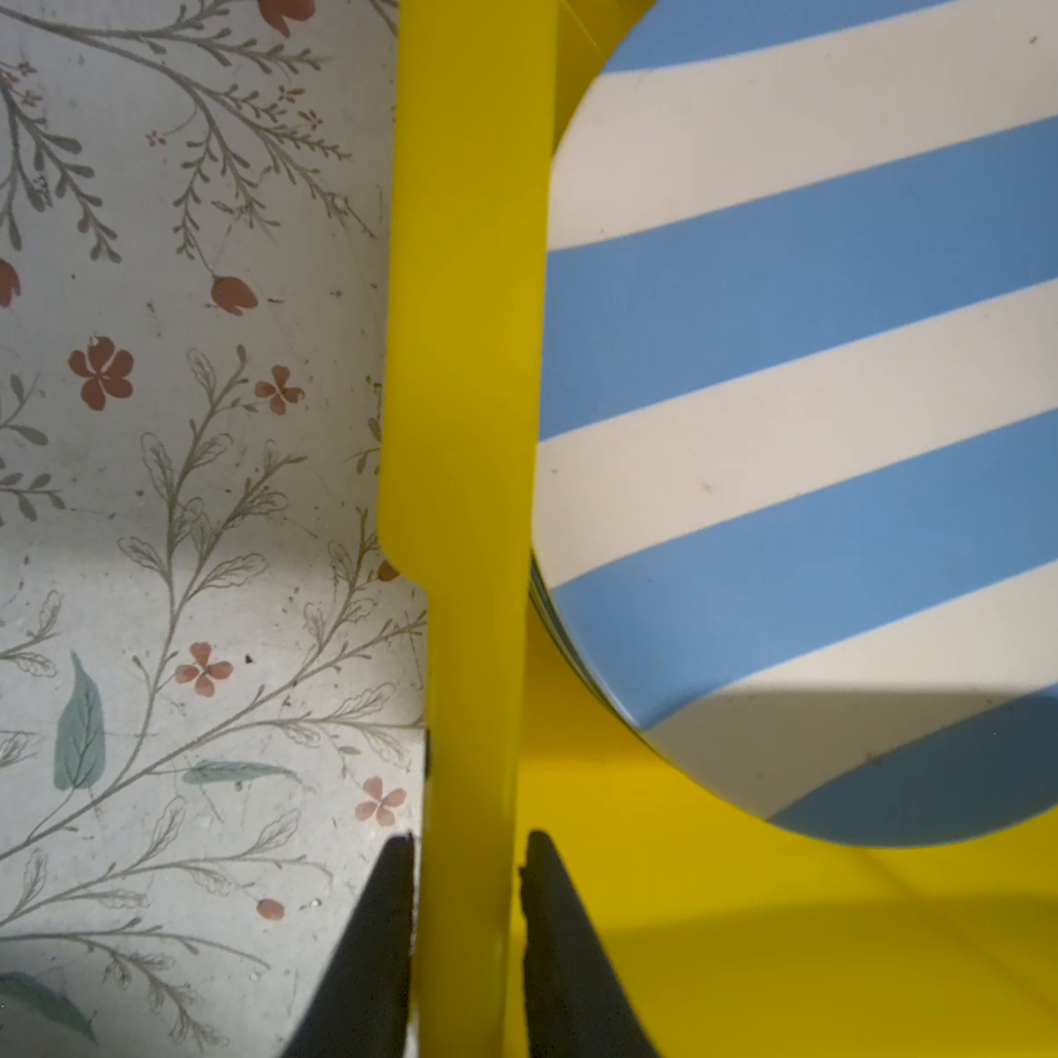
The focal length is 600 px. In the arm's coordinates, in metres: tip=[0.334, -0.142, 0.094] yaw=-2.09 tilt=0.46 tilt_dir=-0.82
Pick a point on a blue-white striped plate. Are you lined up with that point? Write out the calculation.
Blue-white striped plate: at (926, 368)
Where the gripper would land: (460, 873)
Gap right in the image: about 0.115 m
Gap up in the image: about 0.084 m
Image right, in the arm's axes = (cos(yaw), sin(yaw)) = (cos(-2.09), sin(-2.09)) = (-0.496, -0.868)
Image up, in the arm's axes = (-sin(yaw), cos(yaw)) = (0.868, -0.496)
Move = gap right * image right + gap up * image up = 0.115 * (-0.496, -0.868) + 0.084 * (0.868, -0.496) = (0.016, -0.141) m
Goal = tip + move = (0.334, -0.142) + (0.016, -0.141) = (0.350, -0.283) m
Distance to move = sqrt(0.016^2 + (-0.141)^2) = 0.142 m
Lined up (within 0.02 m)? 0.142 >= 0.02, so no
